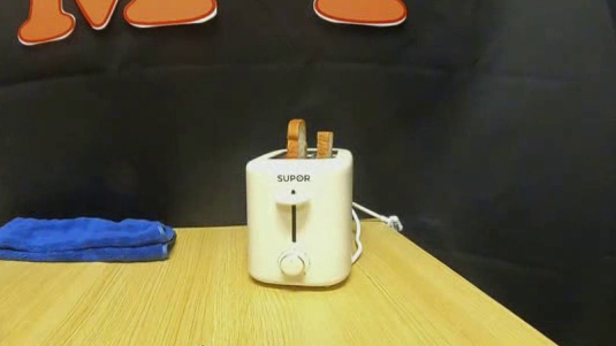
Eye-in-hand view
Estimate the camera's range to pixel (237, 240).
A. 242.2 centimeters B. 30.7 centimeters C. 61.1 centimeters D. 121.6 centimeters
C.
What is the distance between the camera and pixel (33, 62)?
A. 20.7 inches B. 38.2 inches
A.
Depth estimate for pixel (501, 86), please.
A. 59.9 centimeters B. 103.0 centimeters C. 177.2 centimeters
A.
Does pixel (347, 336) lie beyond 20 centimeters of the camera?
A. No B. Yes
B.
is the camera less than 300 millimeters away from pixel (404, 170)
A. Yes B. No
B.
